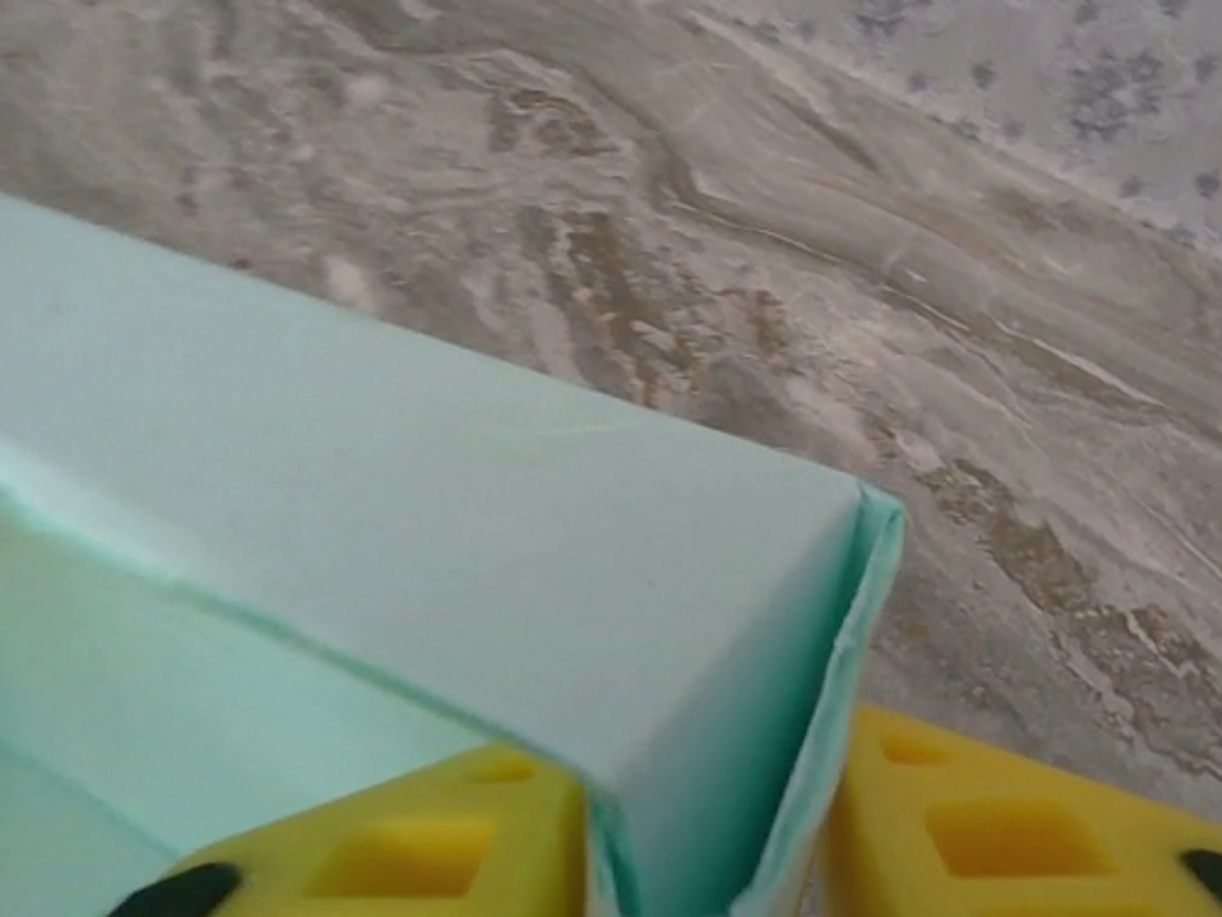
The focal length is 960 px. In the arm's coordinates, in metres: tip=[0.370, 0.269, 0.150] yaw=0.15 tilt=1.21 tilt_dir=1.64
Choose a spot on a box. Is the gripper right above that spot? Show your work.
Box: pixel (402, 517)
Spot straight below the gripper: (705, 756)
Error right in the picture: about -0.032 m
Error up in the picture: about 0.012 m
Picture right, in the arm's axes = (cos(yaw), sin(yaw)) = (cos(0.15), sin(0.15)) = (0.989, 0.149)
Picture up, in the arm's axes = (-sin(yaw), cos(yaw)) = (-0.149, 0.989)
Move = error right * picture right + error up * picture up = -0.032 * (0.989, 0.149) + 0.012 * (-0.149, 0.989) = (-0.033, 0.007) m
Goal = tip + move = (0.370, 0.269) + (-0.033, 0.007) = (0.337, 0.276) m
Length of the move = sqrt((-0.033)^2 + 0.007^2) = 0.034 m
Lined up (within 0.02 m)? 0.034 >= 0.02, so no
